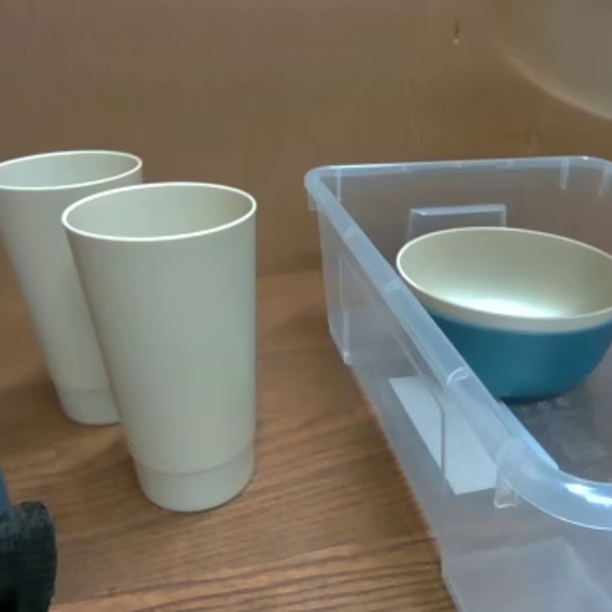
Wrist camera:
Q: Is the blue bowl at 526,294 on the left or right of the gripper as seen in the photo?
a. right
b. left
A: a
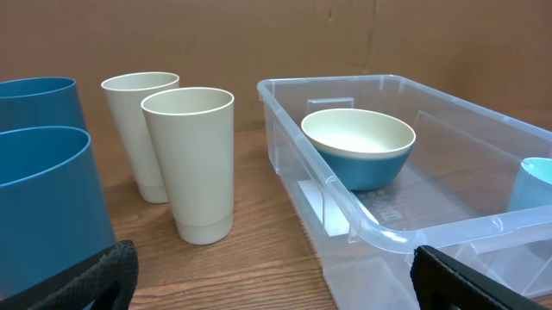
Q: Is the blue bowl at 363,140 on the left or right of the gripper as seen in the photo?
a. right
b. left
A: a
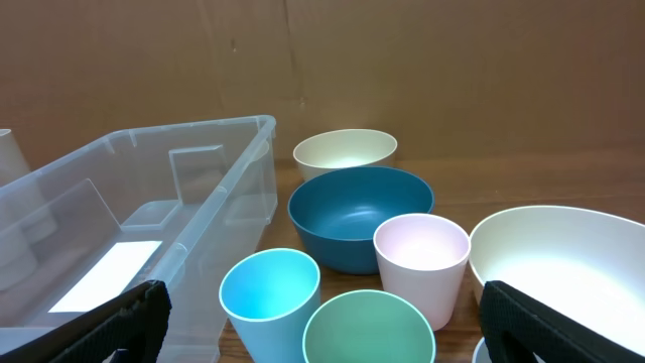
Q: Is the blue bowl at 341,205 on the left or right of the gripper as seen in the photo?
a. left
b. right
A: b
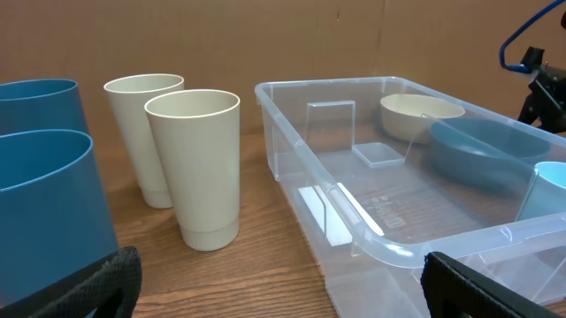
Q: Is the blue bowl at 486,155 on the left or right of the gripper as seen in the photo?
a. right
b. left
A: a
